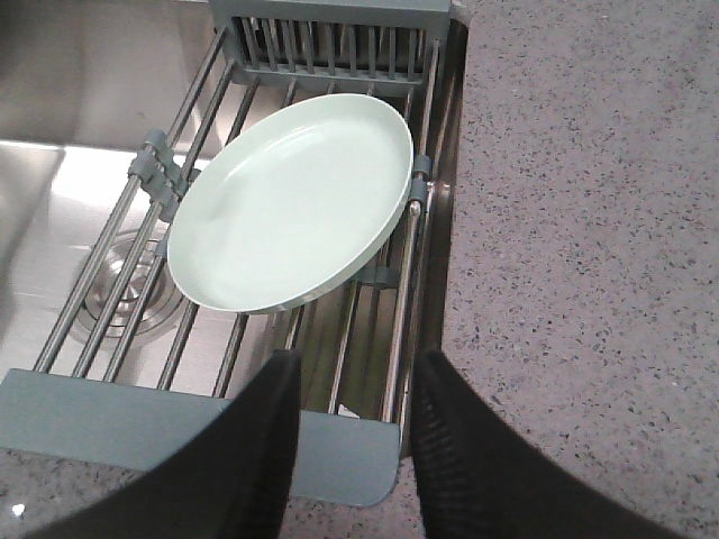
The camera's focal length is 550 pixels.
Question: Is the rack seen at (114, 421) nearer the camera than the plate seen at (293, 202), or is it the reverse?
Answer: the rack

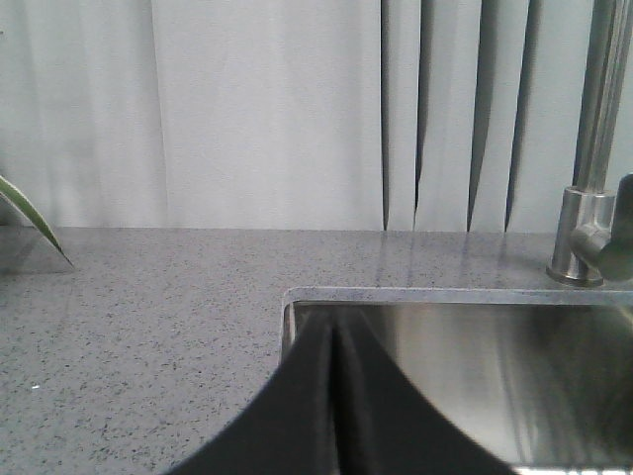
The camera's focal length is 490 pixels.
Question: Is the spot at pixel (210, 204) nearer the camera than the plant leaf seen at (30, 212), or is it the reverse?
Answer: the plant leaf seen at (30, 212)

